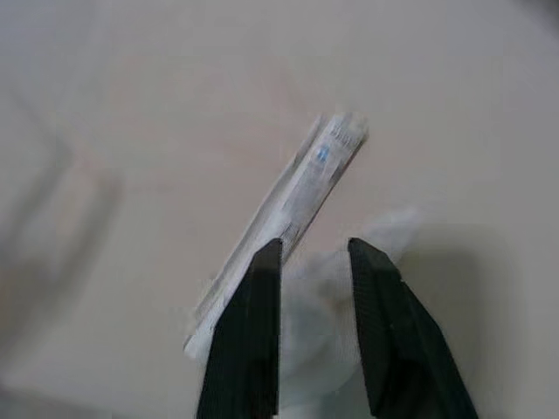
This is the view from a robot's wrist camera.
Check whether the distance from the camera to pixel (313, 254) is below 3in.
no

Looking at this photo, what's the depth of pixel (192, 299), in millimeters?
184mm

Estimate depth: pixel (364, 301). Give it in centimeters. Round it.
9cm

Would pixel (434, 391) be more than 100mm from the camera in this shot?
no

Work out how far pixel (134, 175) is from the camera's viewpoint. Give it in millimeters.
232mm

